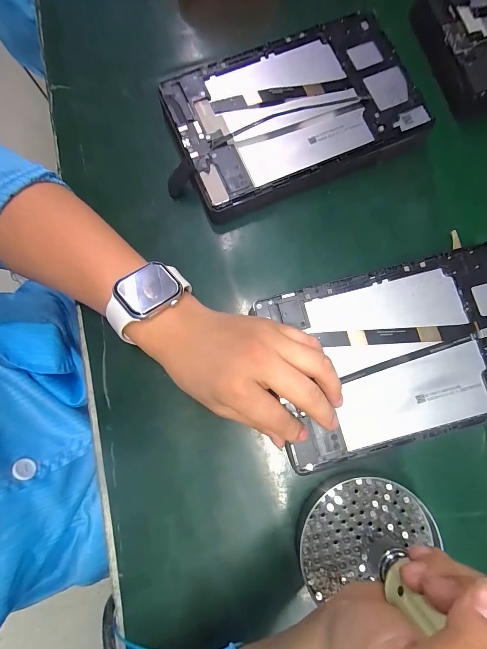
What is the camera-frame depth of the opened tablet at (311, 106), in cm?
29.8
